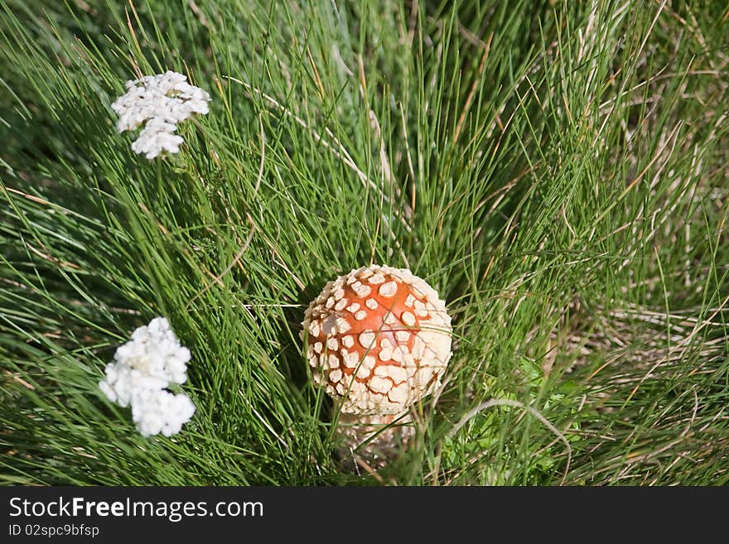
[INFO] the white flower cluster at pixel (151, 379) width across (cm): 4
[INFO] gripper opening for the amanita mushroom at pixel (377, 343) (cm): 7
